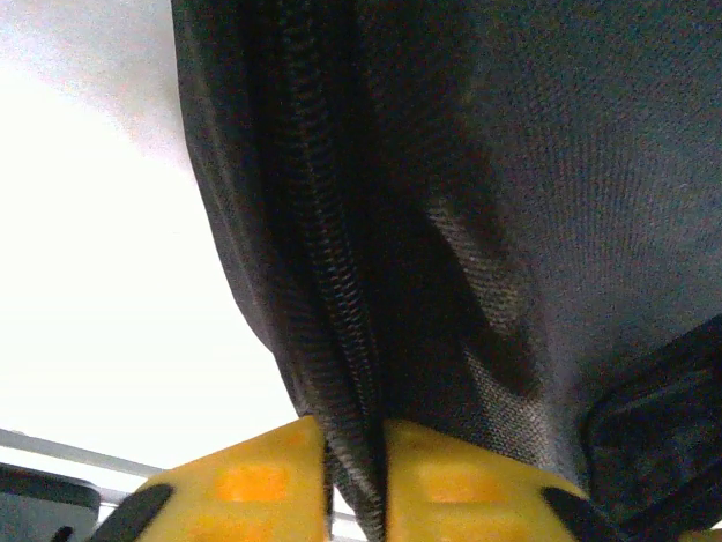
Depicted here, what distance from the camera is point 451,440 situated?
0.259 ft

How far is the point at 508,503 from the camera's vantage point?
0.06 m

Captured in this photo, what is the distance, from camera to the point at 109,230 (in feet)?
0.48

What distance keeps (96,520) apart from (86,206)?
0.14m

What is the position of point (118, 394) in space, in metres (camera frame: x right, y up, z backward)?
(-0.094, -0.048, -0.172)

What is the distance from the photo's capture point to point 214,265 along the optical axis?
6.52 inches

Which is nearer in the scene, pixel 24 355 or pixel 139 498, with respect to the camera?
pixel 139 498

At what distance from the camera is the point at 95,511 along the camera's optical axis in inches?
7.43

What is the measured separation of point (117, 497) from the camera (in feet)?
0.63

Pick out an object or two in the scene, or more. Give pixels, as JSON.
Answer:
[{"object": "zipper strip", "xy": [327, 282]}]

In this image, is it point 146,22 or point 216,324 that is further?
point 216,324

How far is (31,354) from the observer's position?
15.4 cm

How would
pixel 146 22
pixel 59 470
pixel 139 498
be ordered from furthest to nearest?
pixel 59 470
pixel 146 22
pixel 139 498

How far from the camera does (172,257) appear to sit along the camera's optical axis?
15.9cm

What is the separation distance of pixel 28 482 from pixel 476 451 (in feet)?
0.62

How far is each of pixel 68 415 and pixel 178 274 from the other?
71mm

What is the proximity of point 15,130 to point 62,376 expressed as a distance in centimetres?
8.6

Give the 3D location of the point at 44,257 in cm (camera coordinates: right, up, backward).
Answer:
(-10.2, 0.4, -14.3)
